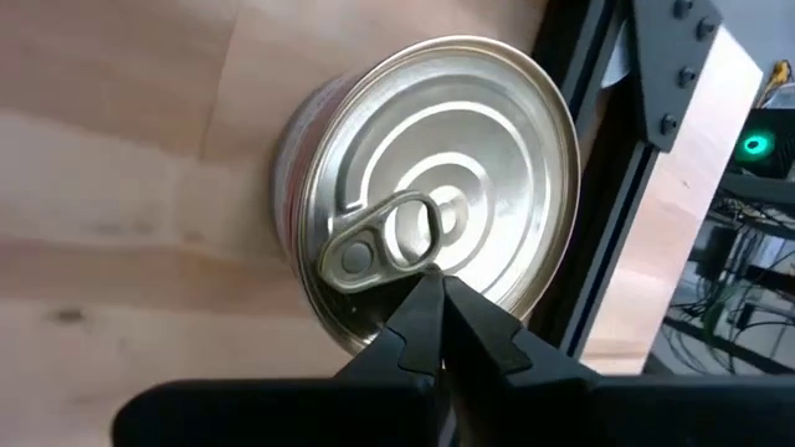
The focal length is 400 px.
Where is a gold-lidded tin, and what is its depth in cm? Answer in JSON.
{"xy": [445, 126], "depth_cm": 11.4}
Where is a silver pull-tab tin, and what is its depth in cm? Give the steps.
Location: (357, 262)
Edge pixels: (363, 211), (399, 278)
Size in the image = sqrt((399 - 363)^2 + (278 - 211)^2) = 76 px
Actual size: about 2.1 cm
Depth = focal length * actual size / size in the image = 400 * 2.1 / 76 = 11.1 cm
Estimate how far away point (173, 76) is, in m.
0.099
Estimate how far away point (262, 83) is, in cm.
10.9
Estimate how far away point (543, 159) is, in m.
0.132
